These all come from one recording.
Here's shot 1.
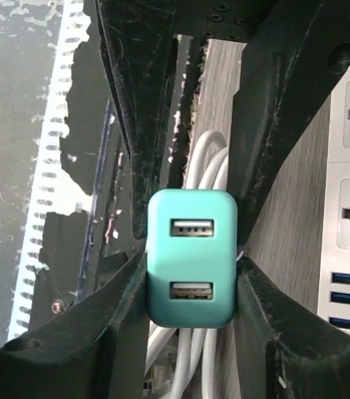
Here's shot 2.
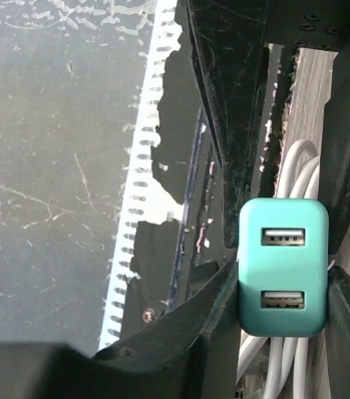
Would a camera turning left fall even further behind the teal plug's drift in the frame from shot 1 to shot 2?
Yes
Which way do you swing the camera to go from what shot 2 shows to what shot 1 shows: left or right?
Right
